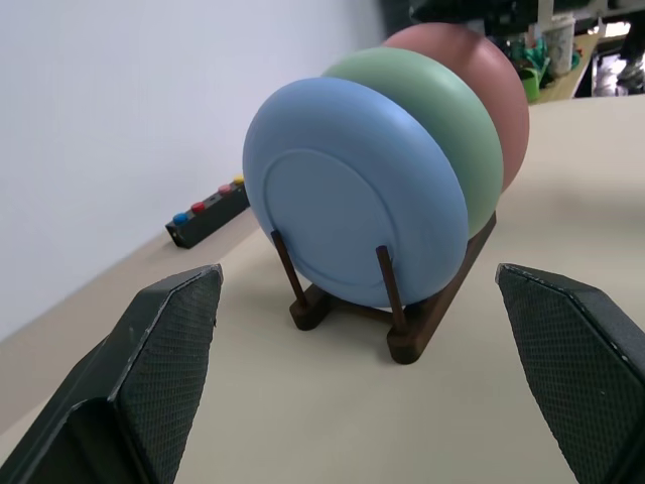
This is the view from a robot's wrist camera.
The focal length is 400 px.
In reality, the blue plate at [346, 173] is 6.8 inches wide.
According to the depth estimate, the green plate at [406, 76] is 10.7 inches from the camera.
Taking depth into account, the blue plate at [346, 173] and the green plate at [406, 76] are 3.4 inches apart.
